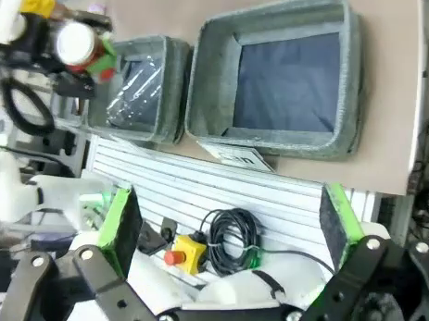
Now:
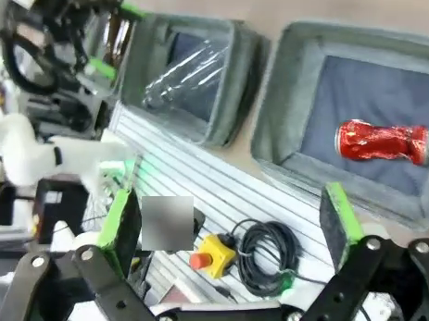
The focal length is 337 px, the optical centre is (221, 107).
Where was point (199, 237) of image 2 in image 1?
[174, 243]
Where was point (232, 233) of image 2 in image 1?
[200, 229]
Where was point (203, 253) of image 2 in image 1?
[176, 251]
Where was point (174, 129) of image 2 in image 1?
[131, 133]
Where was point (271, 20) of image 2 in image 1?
hidden
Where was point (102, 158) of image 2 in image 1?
[81, 192]
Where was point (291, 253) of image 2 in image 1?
[252, 231]
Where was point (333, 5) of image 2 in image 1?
[244, 7]
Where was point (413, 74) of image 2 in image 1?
[310, 39]
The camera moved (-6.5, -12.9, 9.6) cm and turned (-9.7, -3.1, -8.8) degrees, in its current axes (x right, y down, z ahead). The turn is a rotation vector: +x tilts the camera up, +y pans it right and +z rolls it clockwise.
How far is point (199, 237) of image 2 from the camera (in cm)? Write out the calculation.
Same point in image 1: (174, 243)
Lens distortion: too large to triangulate
Depth ≈ 80.3 cm
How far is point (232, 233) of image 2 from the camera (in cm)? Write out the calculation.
Same point in image 1: (200, 229)
Lens distortion: too large to triangulate
Depth ≈ 72.0 cm
